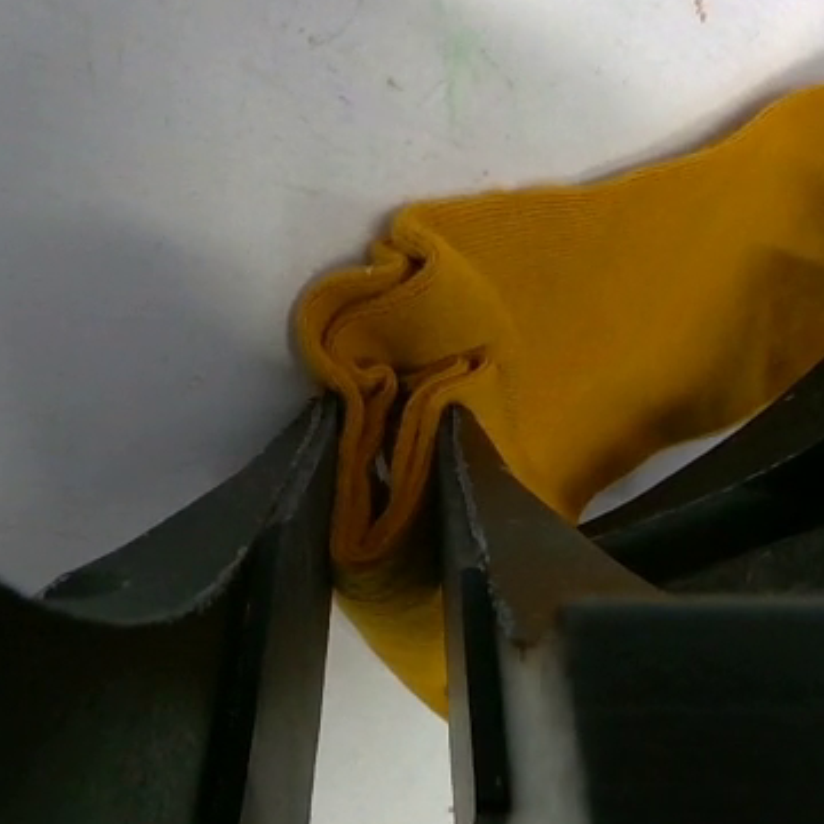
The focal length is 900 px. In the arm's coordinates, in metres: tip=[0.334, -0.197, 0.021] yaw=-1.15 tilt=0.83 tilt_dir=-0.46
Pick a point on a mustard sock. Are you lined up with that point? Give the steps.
Mustard sock: pixel (616, 319)
Spot straight below the gripper: (378, 413)
Error right in the image ~ 0.066 m
Error up in the image ~ -0.001 m
Image right, in the arm's axes = (cos(yaw), sin(yaw)) = (cos(-1.15), sin(-1.15)) = (0.408, -0.913)
Image up, in the arm's axes = (-sin(yaw), cos(yaw)) = (0.913, 0.408)
Move = error right * image right + error up * image up = 0.066 * (0.408, -0.913) + (-0.001) * (0.913, 0.408) = (0.026, -0.061) m
Goal = tip + move = (0.334, -0.197) + (0.026, -0.061) = (0.360, -0.258) m
Distance to move = sqrt(0.026**2 + (-0.061)**2) = 0.066 m
Lined up (within 0.02 m)? 0.066 >= 0.02, so no
